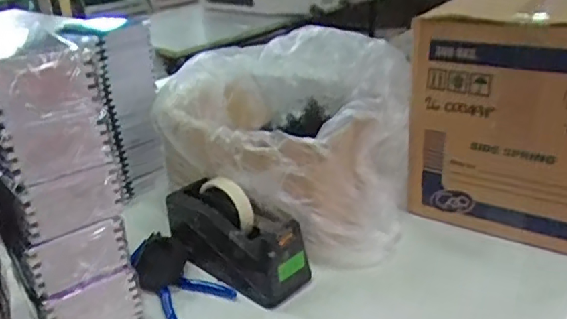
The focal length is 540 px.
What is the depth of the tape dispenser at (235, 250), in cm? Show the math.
Edge pixels: (167, 196), (309, 282)
Actual size ≈ 22.0 cm
Size in the image = √((309 − 167)² + (282 − 196)²) = 166 px
Distance from the camera = focal length × actual size ÷ size in the image = 540 × 22.0 ÷ 166 = 71.6 cm
